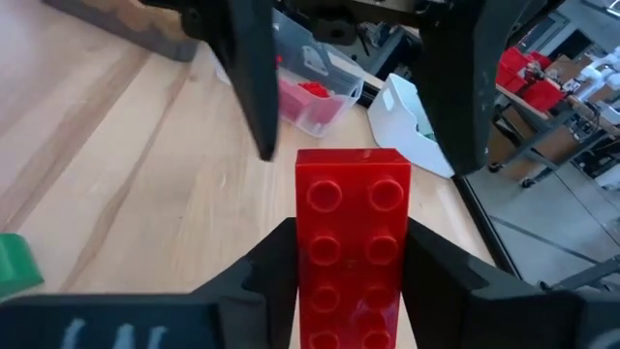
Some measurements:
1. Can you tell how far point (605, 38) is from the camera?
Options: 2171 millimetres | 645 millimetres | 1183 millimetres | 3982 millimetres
3982 millimetres
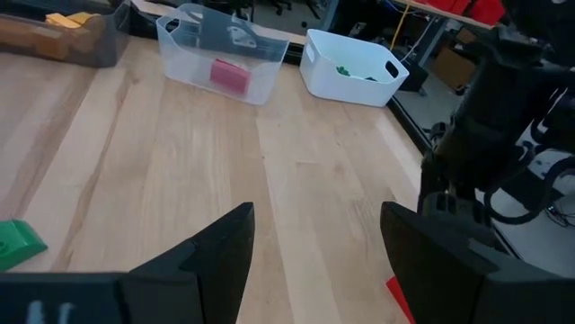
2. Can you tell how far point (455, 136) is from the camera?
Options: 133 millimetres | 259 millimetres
259 millimetres
